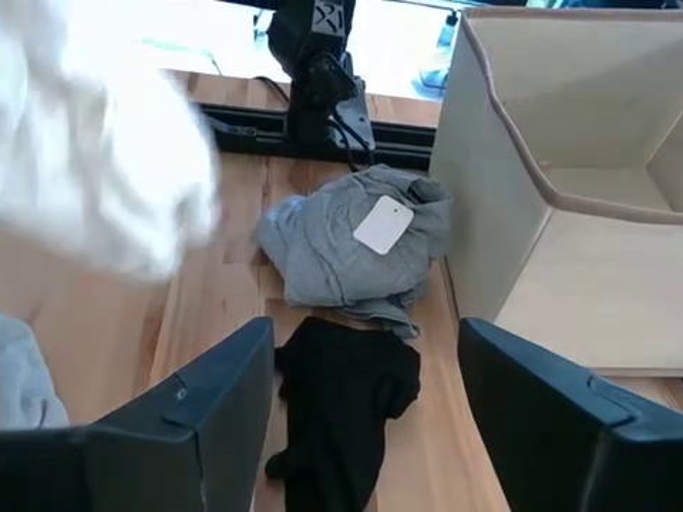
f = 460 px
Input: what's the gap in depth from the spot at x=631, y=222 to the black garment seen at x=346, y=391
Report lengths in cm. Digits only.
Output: 5.1
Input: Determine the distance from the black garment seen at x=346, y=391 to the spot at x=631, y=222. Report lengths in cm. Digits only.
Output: 21.0
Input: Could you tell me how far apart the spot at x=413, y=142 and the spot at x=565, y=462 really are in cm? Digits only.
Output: 59.9
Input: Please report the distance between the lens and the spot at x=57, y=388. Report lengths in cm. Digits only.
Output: 34.1
